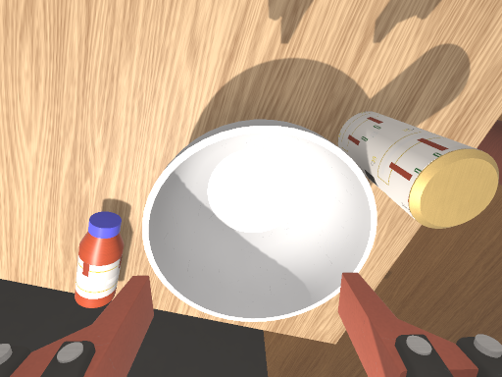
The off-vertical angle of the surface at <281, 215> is 90°.
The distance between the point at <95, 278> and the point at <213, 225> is 5.4in.
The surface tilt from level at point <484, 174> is 0°.
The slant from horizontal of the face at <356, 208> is 83°.
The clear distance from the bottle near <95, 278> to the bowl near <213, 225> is 2.4in.
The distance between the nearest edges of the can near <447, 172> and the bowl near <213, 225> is 0.3in.
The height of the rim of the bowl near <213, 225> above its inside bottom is 3.4in.
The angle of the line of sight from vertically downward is 26°.
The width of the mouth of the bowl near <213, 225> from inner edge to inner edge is 7.0in.
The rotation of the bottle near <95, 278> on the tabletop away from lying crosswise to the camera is 71°.
